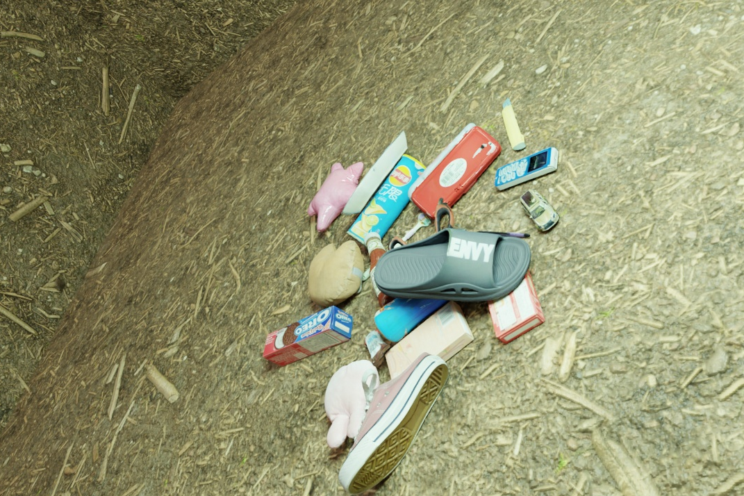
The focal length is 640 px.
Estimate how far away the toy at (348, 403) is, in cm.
109.1
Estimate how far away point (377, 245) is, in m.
1.29
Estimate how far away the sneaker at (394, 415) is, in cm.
98.2
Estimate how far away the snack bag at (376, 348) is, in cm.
114.0
